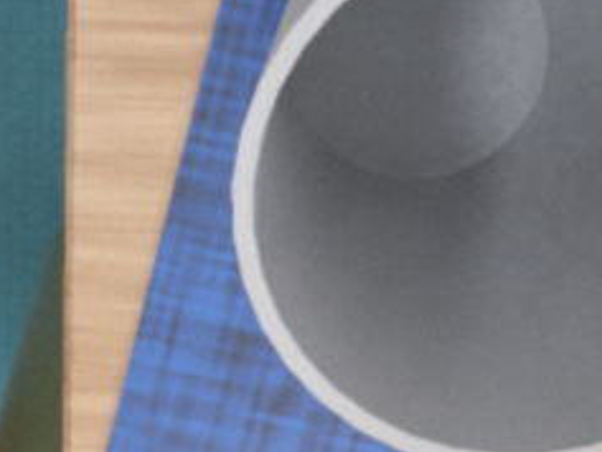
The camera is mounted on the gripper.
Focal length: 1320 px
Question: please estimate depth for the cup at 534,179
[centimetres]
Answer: Around 28.8 cm.

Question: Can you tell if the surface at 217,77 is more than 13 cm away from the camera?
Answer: Yep

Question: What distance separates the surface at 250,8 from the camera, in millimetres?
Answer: 295 mm, roughly.

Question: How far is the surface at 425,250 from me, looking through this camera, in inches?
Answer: It's about 10.9 in away.

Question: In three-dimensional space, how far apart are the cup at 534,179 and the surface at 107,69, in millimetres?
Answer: Estimated: 98 mm.

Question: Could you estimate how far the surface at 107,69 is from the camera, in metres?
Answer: I'd say 0.298 m.

